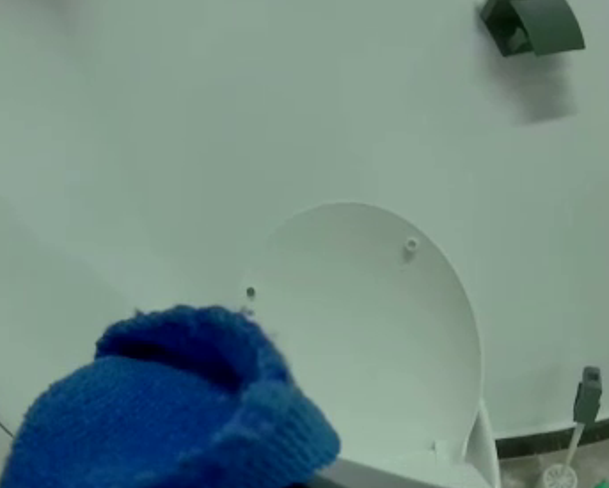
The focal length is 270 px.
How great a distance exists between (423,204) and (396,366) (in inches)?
14.19

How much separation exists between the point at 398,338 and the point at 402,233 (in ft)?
0.459

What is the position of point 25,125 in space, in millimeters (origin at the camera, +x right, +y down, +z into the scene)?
(-680, -379, 460)

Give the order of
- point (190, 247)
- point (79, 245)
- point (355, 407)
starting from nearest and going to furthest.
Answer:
point (355, 407), point (79, 245), point (190, 247)

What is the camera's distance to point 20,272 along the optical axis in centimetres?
39.5

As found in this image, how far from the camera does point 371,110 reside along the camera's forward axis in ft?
1.971

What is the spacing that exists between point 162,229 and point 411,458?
0.826m

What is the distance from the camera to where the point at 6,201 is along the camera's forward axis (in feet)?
1.285

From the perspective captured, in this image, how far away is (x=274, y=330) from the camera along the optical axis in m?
0.428

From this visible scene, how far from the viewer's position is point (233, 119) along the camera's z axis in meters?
0.668

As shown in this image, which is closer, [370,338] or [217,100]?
[370,338]

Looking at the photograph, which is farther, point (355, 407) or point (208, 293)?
point (208, 293)

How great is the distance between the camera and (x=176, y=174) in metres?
0.720

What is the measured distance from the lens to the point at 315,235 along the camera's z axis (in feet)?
1.326

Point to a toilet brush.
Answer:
[588,398]

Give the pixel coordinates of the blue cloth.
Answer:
[171, 417]

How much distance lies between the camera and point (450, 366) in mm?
338

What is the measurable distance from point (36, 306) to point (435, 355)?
31.62 inches

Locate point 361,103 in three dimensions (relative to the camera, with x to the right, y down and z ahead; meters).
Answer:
(0.134, -0.304, 0.604)
